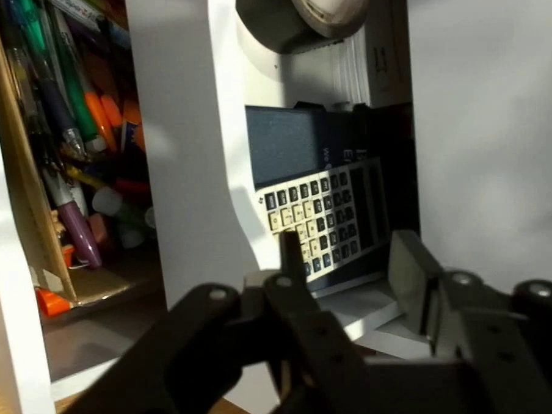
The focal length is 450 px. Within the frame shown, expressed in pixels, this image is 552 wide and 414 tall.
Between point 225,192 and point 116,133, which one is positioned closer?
point 225,192

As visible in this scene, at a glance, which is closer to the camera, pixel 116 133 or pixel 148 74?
pixel 148 74

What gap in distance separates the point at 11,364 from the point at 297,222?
0.183 metres

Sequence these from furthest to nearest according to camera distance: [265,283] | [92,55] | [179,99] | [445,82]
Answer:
[92,55] > [445,82] > [179,99] > [265,283]

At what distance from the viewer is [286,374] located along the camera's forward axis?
10.5 cm

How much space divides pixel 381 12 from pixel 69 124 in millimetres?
253

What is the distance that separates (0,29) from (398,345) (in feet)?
1.138

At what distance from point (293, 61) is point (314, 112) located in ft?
0.161

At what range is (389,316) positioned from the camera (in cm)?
33.7

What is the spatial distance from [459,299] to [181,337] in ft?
0.231

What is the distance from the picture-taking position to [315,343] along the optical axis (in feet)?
0.304

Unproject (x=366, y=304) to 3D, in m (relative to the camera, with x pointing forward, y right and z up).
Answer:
(0.340, 0.068, -0.074)

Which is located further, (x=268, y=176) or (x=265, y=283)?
(x=268, y=176)

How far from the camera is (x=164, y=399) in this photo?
0.085 meters

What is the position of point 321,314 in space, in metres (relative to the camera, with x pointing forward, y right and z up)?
(0.103, 0.010, -0.025)

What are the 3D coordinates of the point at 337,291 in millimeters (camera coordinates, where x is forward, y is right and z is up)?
(361, 50, -68)

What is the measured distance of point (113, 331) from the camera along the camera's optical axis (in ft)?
1.075

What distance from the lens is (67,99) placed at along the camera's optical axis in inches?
12.64

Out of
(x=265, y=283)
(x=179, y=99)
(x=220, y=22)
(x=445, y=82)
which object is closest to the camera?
(x=265, y=283)

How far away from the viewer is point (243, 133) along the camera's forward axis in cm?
22.5

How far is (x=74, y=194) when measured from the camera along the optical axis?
327 mm

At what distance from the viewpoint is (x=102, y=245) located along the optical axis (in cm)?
33.1

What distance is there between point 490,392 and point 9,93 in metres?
0.276
